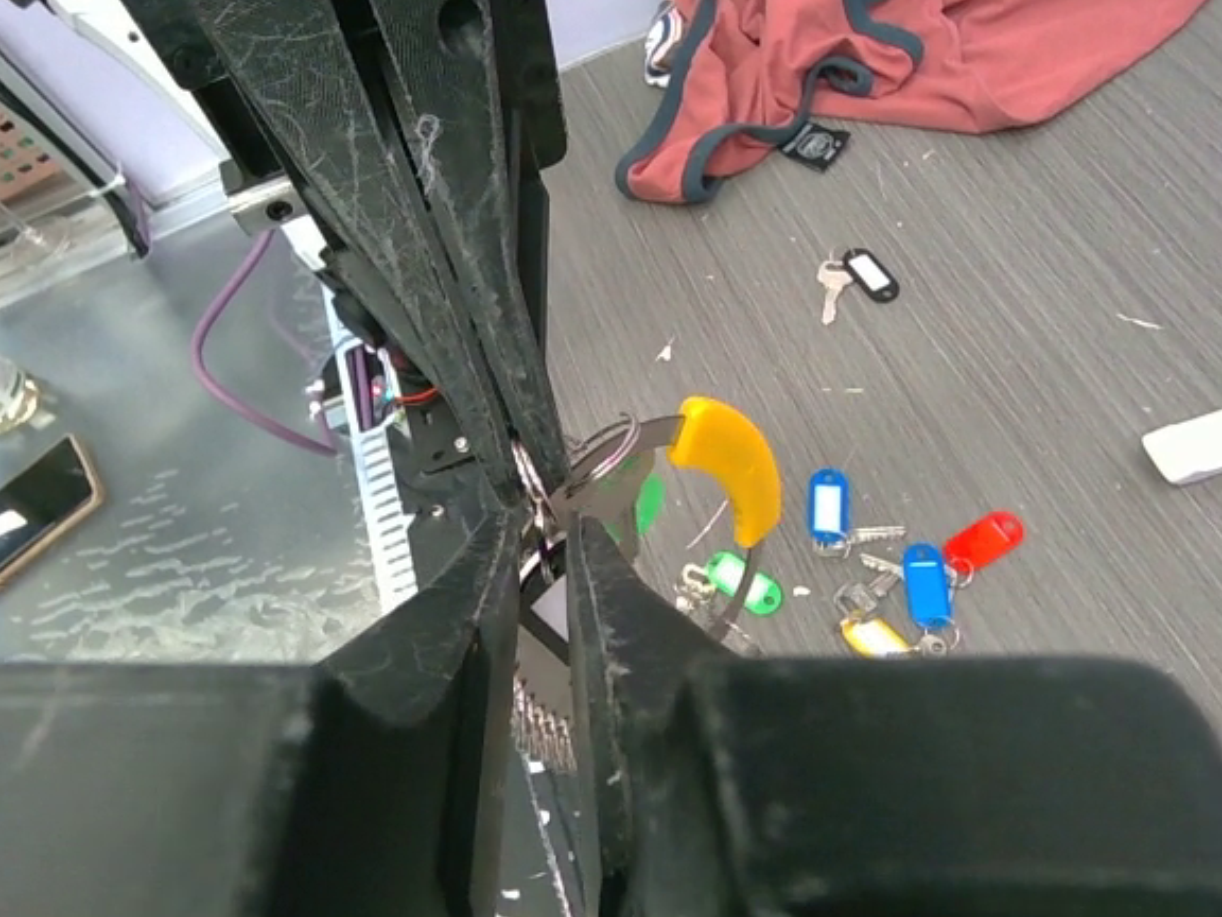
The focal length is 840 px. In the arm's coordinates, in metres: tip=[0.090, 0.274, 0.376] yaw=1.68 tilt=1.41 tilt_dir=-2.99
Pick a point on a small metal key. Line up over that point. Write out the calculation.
Small metal key: at (597, 493)
Where the gripper would land: (551, 548)
Gap right in the picture: about 0.008 m
Gap up in the picture: about 0.012 m
Picture right, in the arm's axes = (cos(yaw), sin(yaw)) = (cos(1.68), sin(1.68)) = (-0.109, 0.994)
Picture up, in the arm's axes = (-sin(yaw), cos(yaw)) = (-0.994, -0.109)
Move = gap right * picture right + gap up * picture up = 0.008 * (-0.109, 0.994) + 0.012 * (-0.994, -0.109) = (-0.013, 0.007) m
Goal = tip + move = (0.090, 0.274) + (-0.013, 0.007) = (0.077, 0.281) m
Length of the move = sqrt((-0.013)^2 + 0.007^2) = 0.015 m
Lined up already (within 0.02 m)? 0.015 < 0.02, so yes
